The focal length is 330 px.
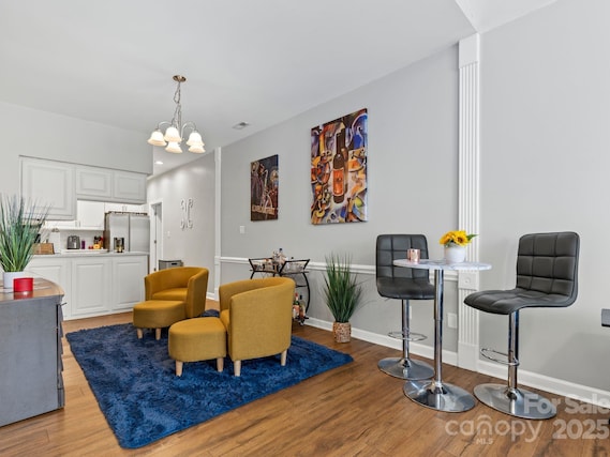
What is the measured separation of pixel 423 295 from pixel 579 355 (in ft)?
3.40

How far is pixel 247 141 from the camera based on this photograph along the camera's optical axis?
5.21 m

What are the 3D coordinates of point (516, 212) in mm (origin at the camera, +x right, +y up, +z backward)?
(1603, 124, -2592)

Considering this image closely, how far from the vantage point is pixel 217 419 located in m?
1.97

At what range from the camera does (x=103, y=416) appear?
1979 mm

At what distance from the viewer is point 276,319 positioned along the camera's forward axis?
2655mm

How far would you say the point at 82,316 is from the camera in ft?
14.4

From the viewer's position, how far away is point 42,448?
1.68 metres

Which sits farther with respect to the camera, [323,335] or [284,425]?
[323,335]

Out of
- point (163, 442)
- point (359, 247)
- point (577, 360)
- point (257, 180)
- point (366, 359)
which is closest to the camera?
point (163, 442)

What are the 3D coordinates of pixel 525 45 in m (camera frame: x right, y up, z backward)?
(1.66, 1.38, -2.56)

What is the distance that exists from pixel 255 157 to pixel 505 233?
3.51 m

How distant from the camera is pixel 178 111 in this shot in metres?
4.12

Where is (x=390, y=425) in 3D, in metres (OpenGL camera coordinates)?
(0.50, -1.15, -1.96)

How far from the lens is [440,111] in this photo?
304 centimetres

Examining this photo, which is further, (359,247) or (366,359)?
(359,247)

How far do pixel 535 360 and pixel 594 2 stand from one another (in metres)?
2.49

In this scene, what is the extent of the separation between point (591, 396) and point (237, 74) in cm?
386

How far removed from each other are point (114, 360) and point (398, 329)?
263cm

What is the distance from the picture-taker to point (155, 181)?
7.83 meters

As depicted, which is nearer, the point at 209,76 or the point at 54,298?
the point at 54,298

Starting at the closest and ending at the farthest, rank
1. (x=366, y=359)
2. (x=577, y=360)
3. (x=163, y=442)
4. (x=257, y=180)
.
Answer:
(x=163, y=442)
(x=577, y=360)
(x=366, y=359)
(x=257, y=180)

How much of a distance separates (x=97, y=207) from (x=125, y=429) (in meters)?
5.36
